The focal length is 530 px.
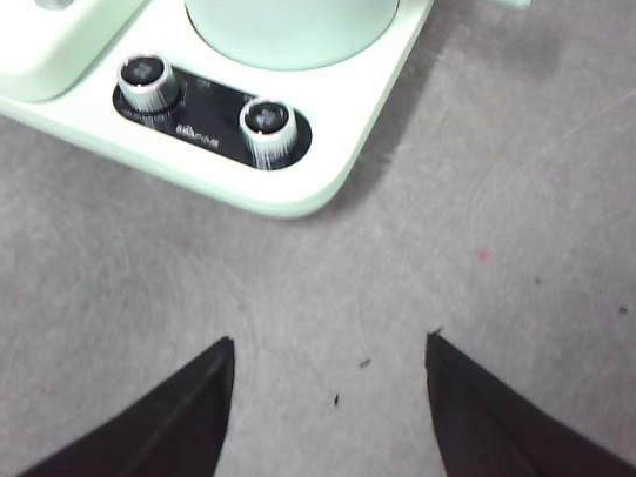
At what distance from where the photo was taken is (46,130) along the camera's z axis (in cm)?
36.2

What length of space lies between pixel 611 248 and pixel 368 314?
167 millimetres

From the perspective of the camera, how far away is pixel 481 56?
42.5 cm

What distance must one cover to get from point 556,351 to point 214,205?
0.24 m

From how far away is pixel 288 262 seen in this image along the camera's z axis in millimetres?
351

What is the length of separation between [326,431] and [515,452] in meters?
0.24

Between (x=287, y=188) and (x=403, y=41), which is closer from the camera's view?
(x=287, y=188)

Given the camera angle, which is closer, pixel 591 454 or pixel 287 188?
pixel 591 454

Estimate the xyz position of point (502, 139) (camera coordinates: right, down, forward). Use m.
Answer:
(0.137, -0.074, 0.389)

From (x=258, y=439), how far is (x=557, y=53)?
14.53 inches

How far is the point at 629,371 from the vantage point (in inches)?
12.32

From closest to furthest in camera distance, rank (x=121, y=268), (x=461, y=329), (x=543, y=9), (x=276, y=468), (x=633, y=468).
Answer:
(x=633, y=468) → (x=276, y=468) → (x=461, y=329) → (x=121, y=268) → (x=543, y=9)

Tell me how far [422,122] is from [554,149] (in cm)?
9.7

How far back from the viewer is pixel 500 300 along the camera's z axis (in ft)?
1.10

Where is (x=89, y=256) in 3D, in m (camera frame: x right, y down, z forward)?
(-0.151, 0.012, 0.356)

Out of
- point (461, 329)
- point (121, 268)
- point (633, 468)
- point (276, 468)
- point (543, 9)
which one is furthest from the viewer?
point (543, 9)

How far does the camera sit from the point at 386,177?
37.8cm

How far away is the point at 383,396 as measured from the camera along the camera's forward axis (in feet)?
1.02

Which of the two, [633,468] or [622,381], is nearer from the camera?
[633,468]

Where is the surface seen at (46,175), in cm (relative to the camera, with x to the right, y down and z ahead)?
(-19.5, -4.5, 38.6)

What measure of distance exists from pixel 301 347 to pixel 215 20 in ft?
0.69

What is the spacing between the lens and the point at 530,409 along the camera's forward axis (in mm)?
87

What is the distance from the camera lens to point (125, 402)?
0.31 m
